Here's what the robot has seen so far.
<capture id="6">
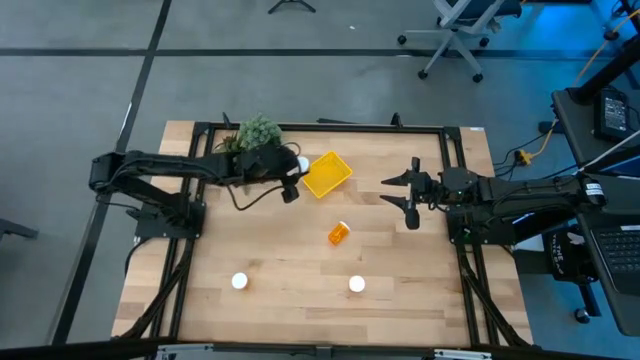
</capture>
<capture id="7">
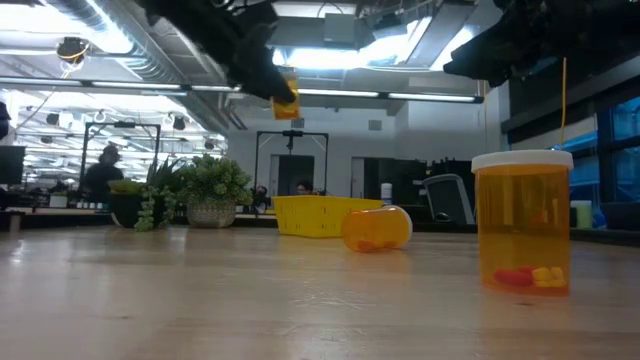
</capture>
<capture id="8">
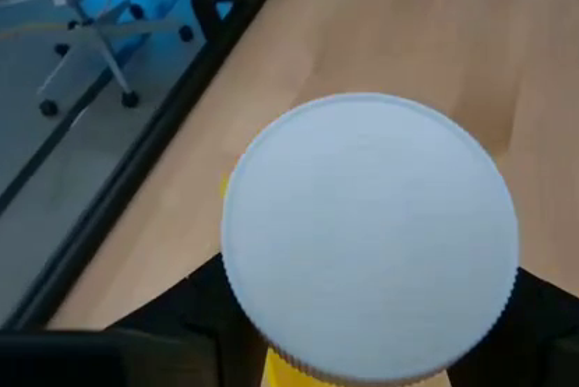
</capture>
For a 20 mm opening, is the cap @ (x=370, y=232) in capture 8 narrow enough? no
